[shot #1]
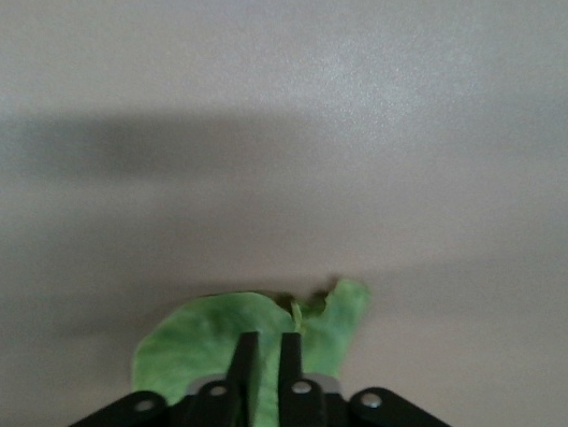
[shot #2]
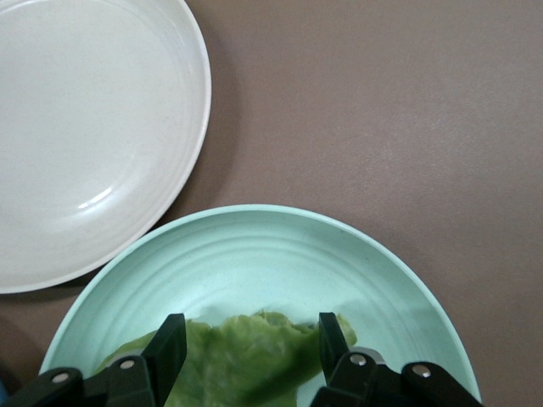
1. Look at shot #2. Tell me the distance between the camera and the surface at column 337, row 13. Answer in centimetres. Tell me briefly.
Roughly 19.6 cm.
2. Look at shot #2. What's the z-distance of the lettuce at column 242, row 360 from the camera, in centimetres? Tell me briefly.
The depth is 14.5 cm.
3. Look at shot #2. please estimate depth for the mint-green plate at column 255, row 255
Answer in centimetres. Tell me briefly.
That's 16.1 cm.
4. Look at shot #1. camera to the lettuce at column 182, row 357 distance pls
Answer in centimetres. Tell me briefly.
Around 20.9 cm.
